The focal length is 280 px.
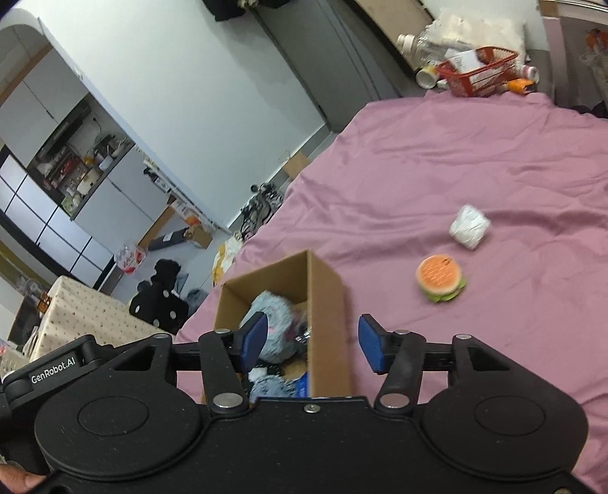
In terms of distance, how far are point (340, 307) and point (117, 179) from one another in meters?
2.303

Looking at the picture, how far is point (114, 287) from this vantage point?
2170 millimetres

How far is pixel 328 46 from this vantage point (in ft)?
3.578

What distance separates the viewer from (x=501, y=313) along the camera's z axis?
238 mm

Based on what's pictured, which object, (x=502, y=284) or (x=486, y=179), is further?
(x=486, y=179)

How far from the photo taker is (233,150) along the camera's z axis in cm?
133.4

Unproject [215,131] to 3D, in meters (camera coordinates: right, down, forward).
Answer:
(-0.469, -0.583, 1.241)

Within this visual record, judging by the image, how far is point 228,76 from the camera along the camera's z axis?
3.845ft

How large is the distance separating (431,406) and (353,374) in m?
0.264

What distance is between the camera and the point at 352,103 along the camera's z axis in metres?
1.351

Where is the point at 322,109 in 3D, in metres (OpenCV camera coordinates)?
(0.060, -0.850, 1.551)

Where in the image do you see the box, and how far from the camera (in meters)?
(329, 323), 0.289 meters

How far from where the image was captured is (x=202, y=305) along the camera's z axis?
0.528 m

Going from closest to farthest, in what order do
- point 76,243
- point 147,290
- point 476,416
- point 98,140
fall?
point 476,416 → point 147,290 → point 98,140 → point 76,243

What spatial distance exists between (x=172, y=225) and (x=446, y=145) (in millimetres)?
2153

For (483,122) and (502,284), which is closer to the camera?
(502,284)

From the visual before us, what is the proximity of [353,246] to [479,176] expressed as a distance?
0.217 m

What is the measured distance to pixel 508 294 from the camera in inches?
9.56
